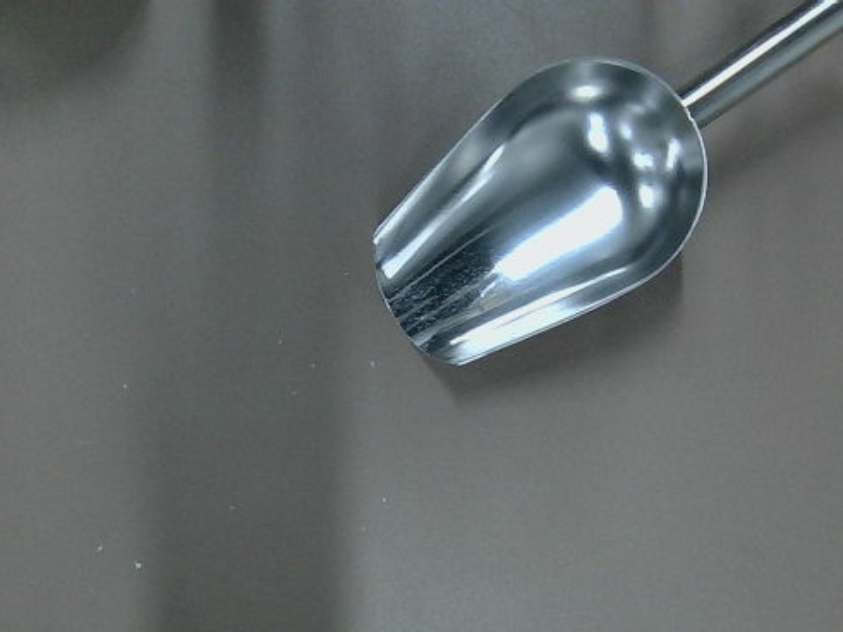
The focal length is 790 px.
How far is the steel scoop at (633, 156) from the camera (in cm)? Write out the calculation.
Actual size: about 8.9 cm
Opposite edges: (546, 69), (698, 221)
Size in the image = sqrt((698 - 546)^2 + (221 - 69)^2) = 215 px
Distance = focal length * actual size / size in the image = 790 * 8.9 / 215 = 32.7 cm
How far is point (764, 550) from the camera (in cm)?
36.5
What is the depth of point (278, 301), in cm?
36.7
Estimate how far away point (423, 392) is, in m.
0.37
